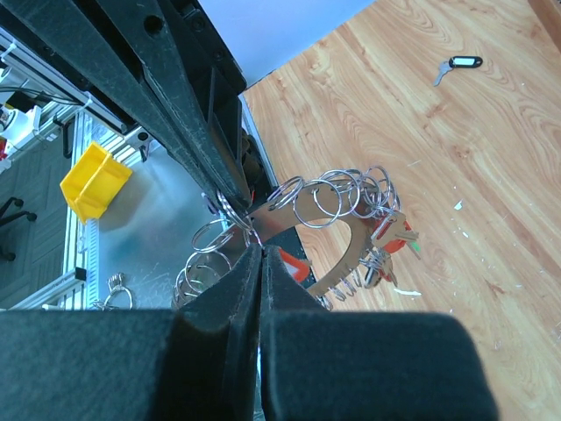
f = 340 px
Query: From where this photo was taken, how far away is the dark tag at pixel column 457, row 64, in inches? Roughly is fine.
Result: 21 in
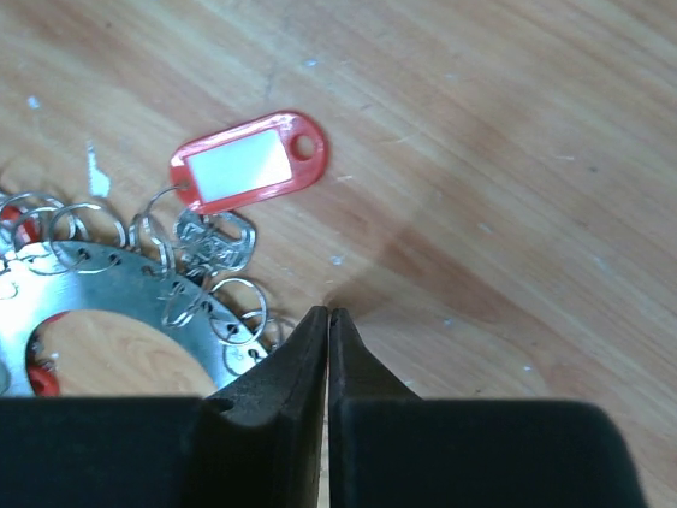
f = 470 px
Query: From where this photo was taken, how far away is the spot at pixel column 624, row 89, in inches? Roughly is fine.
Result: 4 in
